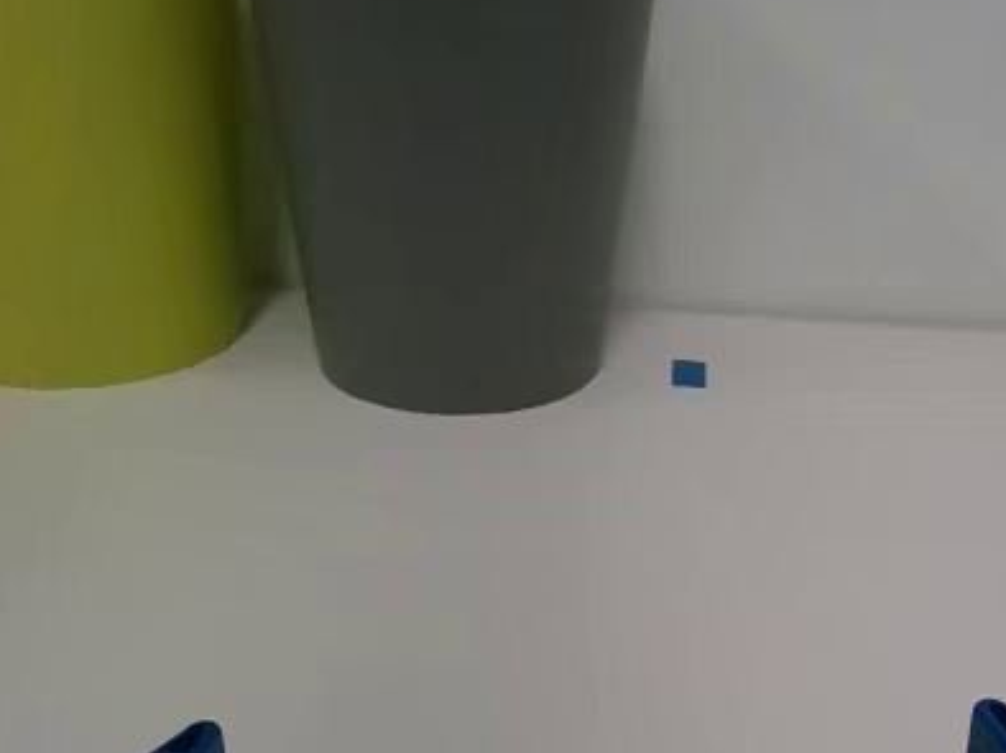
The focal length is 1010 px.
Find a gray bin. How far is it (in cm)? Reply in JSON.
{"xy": [455, 139], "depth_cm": 43.0}
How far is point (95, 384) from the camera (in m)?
0.512
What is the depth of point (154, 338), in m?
0.518
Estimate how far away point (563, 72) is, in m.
0.428
